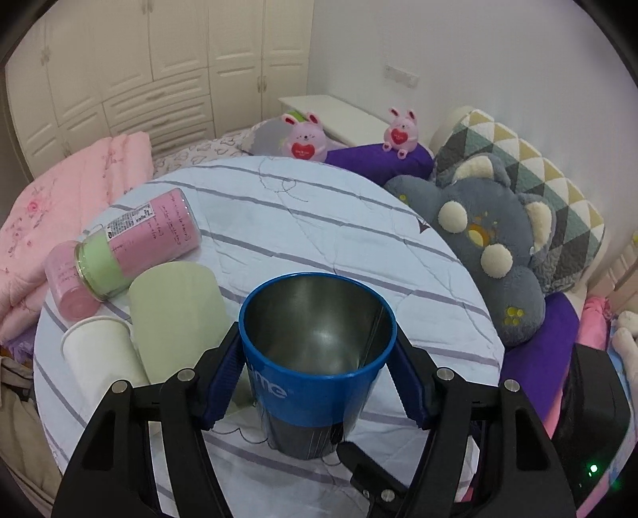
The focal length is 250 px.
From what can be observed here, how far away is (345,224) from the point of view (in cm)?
28.4

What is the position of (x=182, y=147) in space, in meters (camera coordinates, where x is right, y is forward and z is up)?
(-0.998, 1.525, 0.876)

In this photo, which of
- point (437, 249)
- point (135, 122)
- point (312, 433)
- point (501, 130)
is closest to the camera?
point (312, 433)

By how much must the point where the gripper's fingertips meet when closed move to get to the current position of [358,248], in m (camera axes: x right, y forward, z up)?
(0.049, 0.133, 0.050)

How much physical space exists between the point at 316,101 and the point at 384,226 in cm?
146.9

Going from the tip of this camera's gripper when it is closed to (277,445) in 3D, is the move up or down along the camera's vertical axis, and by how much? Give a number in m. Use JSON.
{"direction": "down", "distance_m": 0.085}

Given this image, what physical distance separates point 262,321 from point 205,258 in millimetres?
156

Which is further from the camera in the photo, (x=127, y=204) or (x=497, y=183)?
(x=497, y=183)

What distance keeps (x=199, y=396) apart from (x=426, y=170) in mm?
886

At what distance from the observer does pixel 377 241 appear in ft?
0.891

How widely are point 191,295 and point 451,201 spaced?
2.325 ft

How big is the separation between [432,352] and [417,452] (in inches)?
3.63

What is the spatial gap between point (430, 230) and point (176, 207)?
0.299m

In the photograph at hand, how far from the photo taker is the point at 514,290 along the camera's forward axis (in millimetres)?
476

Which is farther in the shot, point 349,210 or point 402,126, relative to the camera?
point 402,126

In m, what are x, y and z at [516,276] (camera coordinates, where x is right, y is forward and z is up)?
(0.536, 0.486, -0.036)

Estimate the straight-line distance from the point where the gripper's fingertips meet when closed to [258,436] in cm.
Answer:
10.3

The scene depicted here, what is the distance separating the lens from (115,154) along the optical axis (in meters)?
0.788

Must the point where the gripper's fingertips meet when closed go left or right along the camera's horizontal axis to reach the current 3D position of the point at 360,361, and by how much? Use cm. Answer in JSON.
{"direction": "right", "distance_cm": 2.5}

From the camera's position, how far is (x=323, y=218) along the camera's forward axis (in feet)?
0.944

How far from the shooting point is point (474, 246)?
1.888ft

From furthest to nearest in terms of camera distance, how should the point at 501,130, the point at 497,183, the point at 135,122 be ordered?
the point at 135,122
the point at 501,130
the point at 497,183

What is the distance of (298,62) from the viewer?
4.777 ft

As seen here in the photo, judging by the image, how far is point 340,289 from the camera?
0.395ft

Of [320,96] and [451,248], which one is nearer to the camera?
[451,248]

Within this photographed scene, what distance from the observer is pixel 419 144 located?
2.539 ft

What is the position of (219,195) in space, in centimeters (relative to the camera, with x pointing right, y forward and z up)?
(-12.5, 30.3, 8.9)
